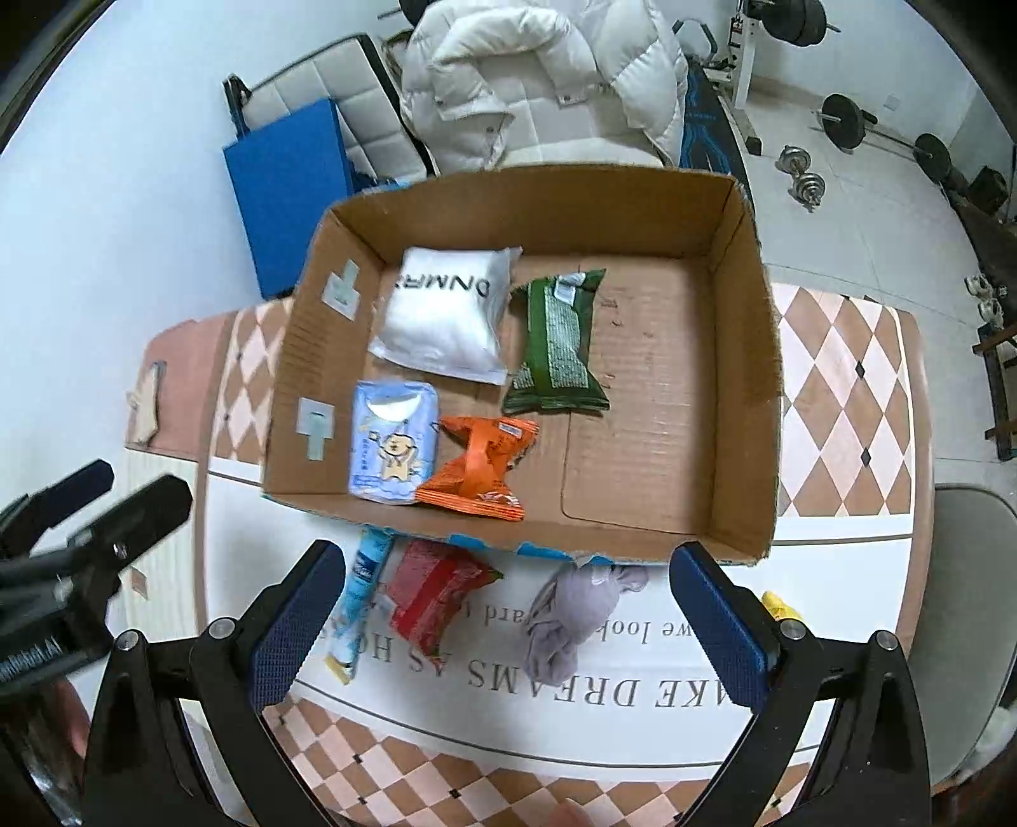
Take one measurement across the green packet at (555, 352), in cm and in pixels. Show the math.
True size ≈ 10.3 cm
Edges: (554, 276), (556, 413)
Size in pixels = sqrt((556 - 554)^2 + (413 - 276)^2) = 137 px
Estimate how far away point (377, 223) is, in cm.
29.6
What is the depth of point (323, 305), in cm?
29.3
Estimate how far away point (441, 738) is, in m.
0.285
